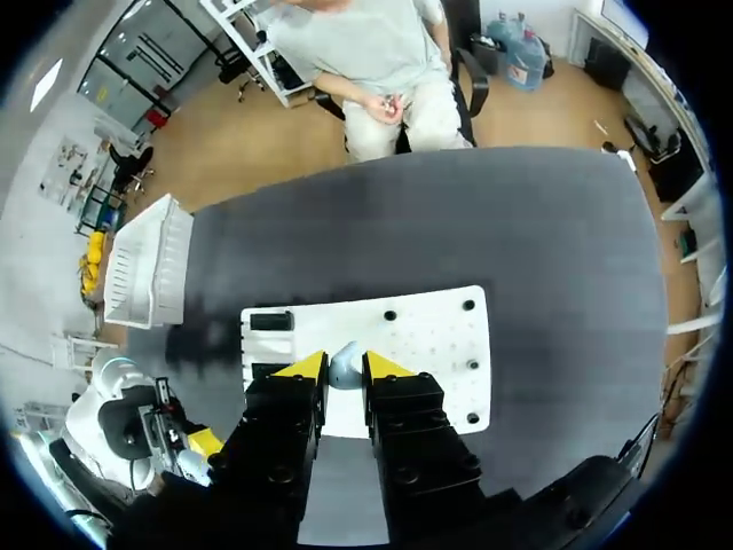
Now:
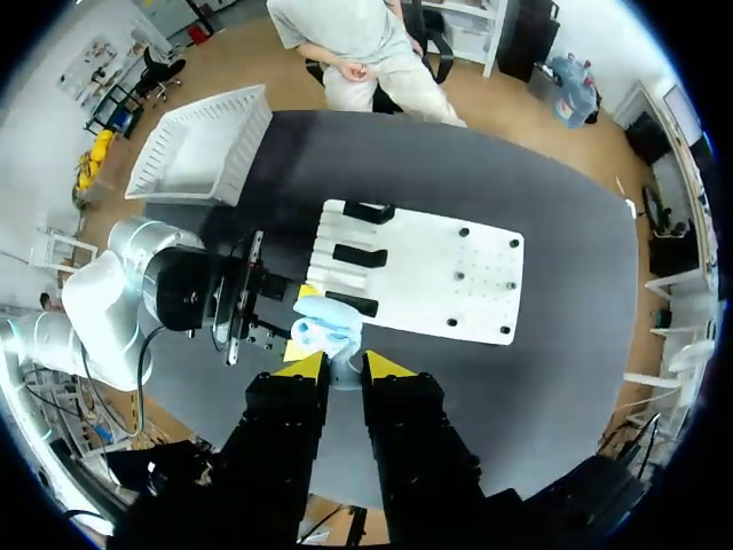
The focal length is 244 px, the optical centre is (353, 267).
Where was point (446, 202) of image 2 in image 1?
[364, 277]
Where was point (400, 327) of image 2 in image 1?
[340, 435]
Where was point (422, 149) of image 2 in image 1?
[327, 214]
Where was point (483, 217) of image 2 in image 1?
[419, 280]
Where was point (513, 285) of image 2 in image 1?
[475, 364]
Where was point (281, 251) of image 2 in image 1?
[222, 370]
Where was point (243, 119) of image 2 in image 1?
[157, 241]
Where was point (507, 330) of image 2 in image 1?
[476, 418]
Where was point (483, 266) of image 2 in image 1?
[428, 349]
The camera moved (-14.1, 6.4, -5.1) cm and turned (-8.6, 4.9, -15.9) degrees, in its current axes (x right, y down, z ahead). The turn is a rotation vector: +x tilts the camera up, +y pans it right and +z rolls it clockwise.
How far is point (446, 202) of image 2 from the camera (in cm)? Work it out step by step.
Match in image 1: (364, 277)
Lens distortion: too large to triangulate
Estimated depth: about 32.2 cm
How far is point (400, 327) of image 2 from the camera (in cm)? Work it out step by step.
Match in image 1: (340, 435)
Lens distortion: too large to triangulate
Estimated depth: about 29.8 cm
